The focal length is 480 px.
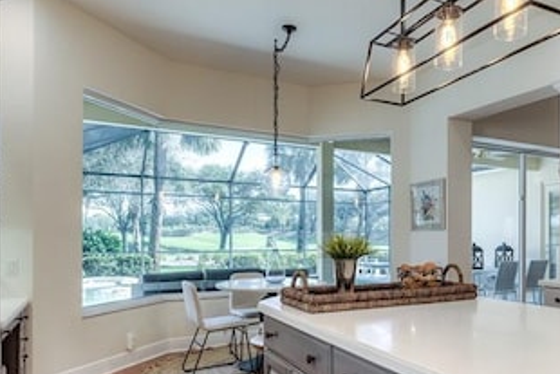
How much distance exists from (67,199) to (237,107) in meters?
2.18

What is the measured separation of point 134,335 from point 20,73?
2.52 metres

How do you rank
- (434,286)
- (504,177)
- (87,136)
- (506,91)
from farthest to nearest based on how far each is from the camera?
(504,177) → (87,136) → (506,91) → (434,286)

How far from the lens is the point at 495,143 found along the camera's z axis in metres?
5.33

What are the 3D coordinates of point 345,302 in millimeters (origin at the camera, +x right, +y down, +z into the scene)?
(281, 485, 1938)

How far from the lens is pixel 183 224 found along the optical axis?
5.92 m

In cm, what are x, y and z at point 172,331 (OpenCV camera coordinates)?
(-114, 161, 544)

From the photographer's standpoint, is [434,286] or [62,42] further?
[62,42]

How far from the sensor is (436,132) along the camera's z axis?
520 cm

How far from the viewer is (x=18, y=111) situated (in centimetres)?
419

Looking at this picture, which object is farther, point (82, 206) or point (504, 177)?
point (504, 177)

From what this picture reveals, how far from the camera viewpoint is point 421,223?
17.2 ft

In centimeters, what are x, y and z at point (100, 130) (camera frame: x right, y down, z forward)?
(-169, -51, 522)

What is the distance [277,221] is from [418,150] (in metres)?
2.02

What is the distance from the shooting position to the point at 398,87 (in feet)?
7.29

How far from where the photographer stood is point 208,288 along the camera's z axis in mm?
5796

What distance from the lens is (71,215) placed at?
14.5 feet

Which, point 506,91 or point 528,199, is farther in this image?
point 528,199

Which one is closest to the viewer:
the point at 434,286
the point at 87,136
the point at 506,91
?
the point at 434,286

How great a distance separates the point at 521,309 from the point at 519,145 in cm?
411

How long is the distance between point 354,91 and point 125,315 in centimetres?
356

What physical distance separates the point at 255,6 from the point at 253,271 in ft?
9.76

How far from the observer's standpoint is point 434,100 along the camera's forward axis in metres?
5.26
